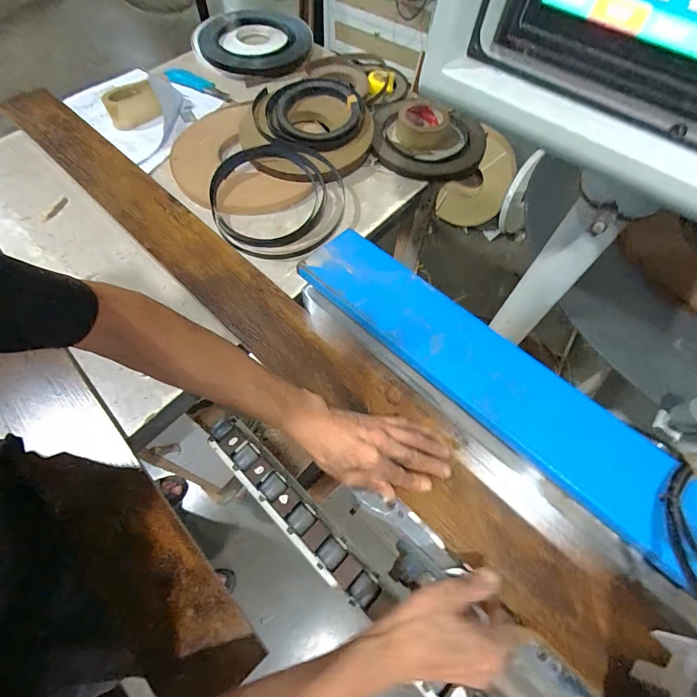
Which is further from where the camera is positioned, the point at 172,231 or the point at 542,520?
the point at 172,231

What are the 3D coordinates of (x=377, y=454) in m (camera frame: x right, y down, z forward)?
(0.030, 0.111, 0.399)

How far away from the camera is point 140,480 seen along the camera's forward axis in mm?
458

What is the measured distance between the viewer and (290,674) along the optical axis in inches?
12.37

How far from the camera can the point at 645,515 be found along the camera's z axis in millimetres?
351

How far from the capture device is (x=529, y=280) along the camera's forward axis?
0.53m

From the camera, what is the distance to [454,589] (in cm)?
34.0

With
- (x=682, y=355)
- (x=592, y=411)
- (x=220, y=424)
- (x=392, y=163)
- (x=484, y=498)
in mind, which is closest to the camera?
(x=592, y=411)

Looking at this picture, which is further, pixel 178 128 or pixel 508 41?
pixel 178 128

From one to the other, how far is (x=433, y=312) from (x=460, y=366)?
0.242 ft

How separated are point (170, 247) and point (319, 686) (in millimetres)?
580

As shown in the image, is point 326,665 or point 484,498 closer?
point 326,665

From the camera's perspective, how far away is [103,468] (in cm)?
45.8

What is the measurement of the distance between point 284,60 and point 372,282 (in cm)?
74.2

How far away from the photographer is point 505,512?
17.02 inches

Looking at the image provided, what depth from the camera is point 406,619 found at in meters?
0.32

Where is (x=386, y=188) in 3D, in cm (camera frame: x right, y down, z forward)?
(7.3, -30.8, 73.1)

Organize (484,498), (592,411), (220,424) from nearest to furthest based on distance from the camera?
1. (592,411)
2. (484,498)
3. (220,424)

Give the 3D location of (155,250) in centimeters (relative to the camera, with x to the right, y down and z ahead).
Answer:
(-30.1, -15.3, 59.4)

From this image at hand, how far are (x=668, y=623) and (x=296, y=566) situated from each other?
1.03 metres

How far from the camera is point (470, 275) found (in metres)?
1.95

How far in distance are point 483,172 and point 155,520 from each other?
6.072 ft

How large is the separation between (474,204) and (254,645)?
1880 millimetres
